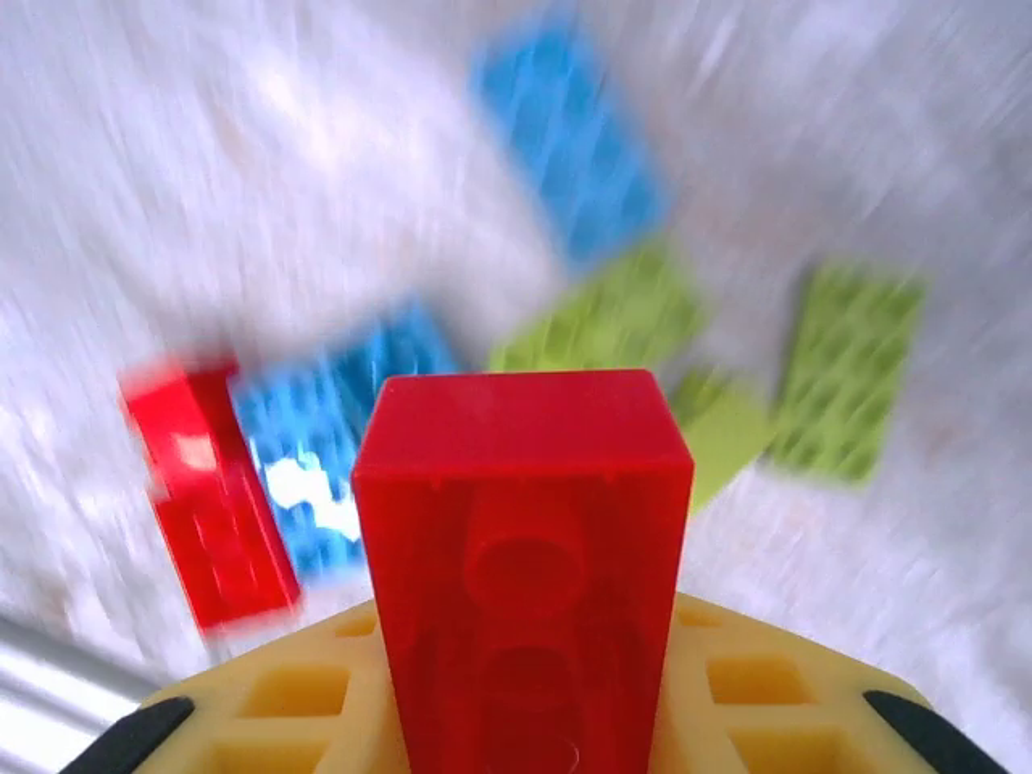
Pushing the red lego located at (521, 495) away from the lime green lego located at (726, 423): left or right, camera view? Answer: left
Going left to right through the image, is the red lego located at (521, 495) the first of the red lego located at (521, 495) and the studs-up lime brick located at (861, 313) you would count? Answer: yes
If a gradient fades the image to black at its top edge, which of the red lego located at (521, 495) or the studs-up lime brick located at (861, 313) would be dimmed more? Answer: the studs-up lime brick
